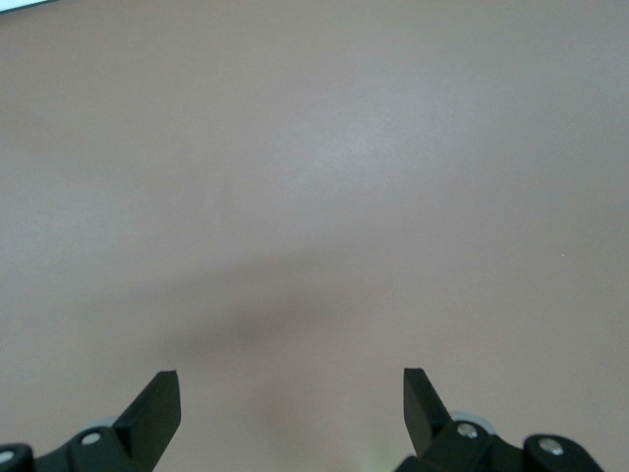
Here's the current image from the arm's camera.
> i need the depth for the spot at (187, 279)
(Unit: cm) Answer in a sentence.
The distance between the lens and the spot at (187, 279) is 66.1 cm.
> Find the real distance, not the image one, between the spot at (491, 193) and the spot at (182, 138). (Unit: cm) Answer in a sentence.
A string stretched from the spot at (491, 193) to the spot at (182, 138) would measure 52.5 cm.
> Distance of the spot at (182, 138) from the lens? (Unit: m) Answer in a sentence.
From the lens, the spot at (182, 138) is about 0.632 m away.
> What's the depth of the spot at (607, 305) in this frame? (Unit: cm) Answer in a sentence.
In camera coordinates, the spot at (607, 305) has a depth of 65.1 cm.
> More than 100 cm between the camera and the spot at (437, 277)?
no
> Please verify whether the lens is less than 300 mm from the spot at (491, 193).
no
